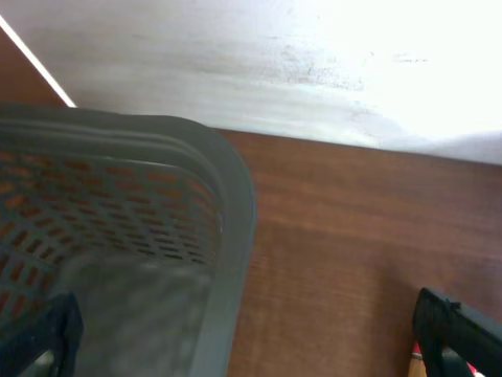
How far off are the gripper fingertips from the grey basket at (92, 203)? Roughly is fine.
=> Around 28 cm.
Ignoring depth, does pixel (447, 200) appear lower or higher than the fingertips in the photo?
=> Higher.
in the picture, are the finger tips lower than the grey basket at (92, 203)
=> Yes.
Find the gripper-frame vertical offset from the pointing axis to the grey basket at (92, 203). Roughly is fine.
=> 8 cm down.
